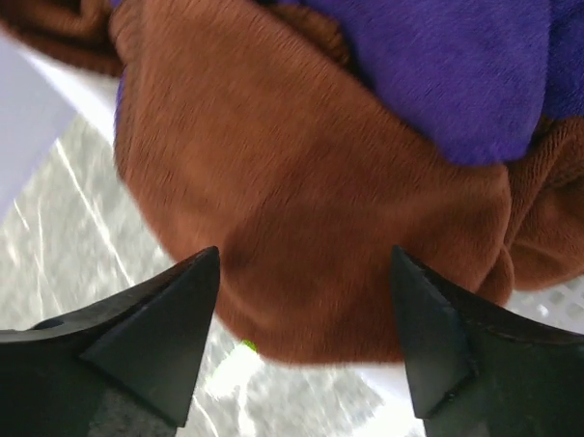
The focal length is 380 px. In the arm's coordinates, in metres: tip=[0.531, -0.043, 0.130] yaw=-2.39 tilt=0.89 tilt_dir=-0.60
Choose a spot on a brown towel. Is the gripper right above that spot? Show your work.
Brown towel: at (290, 176)
Where the gripper would land: (303, 259)
Offset right in the image ≈ -0.001 m
Offset up in the image ≈ 0.033 m
Image right, in the arm's axes = (cos(yaw), sin(yaw)) = (cos(-2.39), sin(-2.39)) = (-0.731, -0.683)
Image up, in the arm's axes = (-sin(yaw), cos(yaw)) = (0.683, -0.731)
Move = offset right · image right + offset up · image up = -0.001 · (-0.731, -0.683) + 0.033 · (0.683, -0.731) = (0.023, -0.023) m
New position = tip + move = (0.531, -0.043) + (0.023, -0.023) = (0.554, -0.066) m
Length of the move = √(0.023² + (-0.023)²) = 0.033 m
Lined up (within 0.02 m)? 0.033 ≥ 0.02, so no
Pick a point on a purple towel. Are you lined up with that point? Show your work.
Purple towel: at (454, 69)
Where the gripper would land: (303, 259)
Offset right in the image ≈ 0.054 m
Offset up in the image ≈ 0.059 m
Image right, in the arm's axes = (cos(yaw), sin(yaw)) = (cos(-2.39), sin(-2.39)) = (-0.731, -0.683)
Image up, in the arm's axes = (-sin(yaw), cos(yaw)) = (0.683, -0.731)
Move = offset right · image right + offset up · image up = 0.054 · (-0.731, -0.683) + 0.059 · (0.683, -0.731) = (0.001, -0.080) m
New position = tip + move = (0.531, -0.043) + (0.001, -0.080) = (0.532, -0.123) m
Length of the move = √(0.001² + (-0.080)²) = 0.080 m
Lined up (within 0.02 m)? 0.080 ≥ 0.02, so no
